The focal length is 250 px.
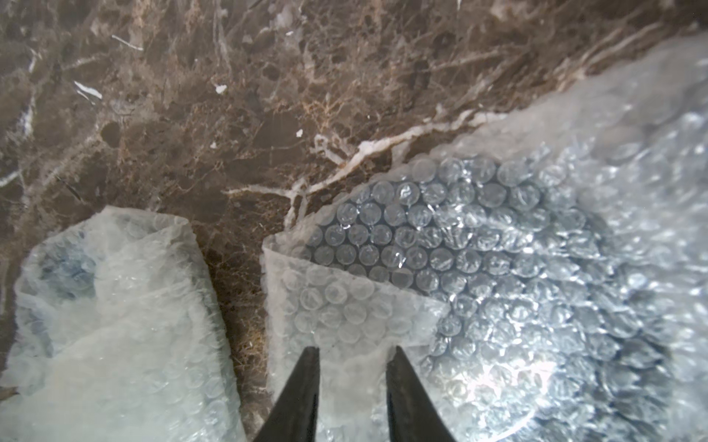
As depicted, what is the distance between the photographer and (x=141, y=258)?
0.121m

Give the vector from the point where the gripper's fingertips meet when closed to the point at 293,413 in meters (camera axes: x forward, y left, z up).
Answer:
(-0.031, 0.015, 0.004)

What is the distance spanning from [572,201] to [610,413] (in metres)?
0.077

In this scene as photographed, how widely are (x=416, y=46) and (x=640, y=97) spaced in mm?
87

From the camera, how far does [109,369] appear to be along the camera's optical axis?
120 millimetres

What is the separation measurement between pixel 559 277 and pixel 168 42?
23.8cm

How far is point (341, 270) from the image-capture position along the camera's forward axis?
11.5cm

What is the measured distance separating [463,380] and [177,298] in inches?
5.52

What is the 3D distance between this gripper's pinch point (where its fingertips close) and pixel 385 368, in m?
0.021

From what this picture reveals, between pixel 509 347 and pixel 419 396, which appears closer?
pixel 419 396

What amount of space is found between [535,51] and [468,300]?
109mm

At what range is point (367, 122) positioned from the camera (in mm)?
128

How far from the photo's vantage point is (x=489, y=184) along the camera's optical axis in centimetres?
9.5

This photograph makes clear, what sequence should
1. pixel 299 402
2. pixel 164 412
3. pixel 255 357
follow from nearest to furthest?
pixel 299 402, pixel 164 412, pixel 255 357

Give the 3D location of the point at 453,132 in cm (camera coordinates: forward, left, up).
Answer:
(12.0, -5.0, 4.0)

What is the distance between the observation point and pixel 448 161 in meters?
0.097

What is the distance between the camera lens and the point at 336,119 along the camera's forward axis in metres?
0.132

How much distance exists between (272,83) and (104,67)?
0.406 feet

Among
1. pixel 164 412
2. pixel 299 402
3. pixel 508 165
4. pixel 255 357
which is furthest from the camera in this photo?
pixel 255 357

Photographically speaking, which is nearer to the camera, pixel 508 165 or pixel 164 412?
pixel 508 165

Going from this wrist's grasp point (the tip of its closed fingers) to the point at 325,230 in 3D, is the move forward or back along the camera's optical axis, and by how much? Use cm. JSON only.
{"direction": "forward", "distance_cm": 1.9}

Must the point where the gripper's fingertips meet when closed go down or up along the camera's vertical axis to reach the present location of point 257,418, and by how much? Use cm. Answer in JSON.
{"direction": "down", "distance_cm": 5.7}

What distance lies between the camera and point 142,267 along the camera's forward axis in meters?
0.121

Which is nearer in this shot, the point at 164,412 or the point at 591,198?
the point at 591,198

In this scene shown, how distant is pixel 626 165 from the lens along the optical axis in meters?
0.079

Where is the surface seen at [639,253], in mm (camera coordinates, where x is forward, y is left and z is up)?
(89, -104, -11)

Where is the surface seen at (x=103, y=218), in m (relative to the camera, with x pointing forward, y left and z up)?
(0.120, 0.120, 0.001)
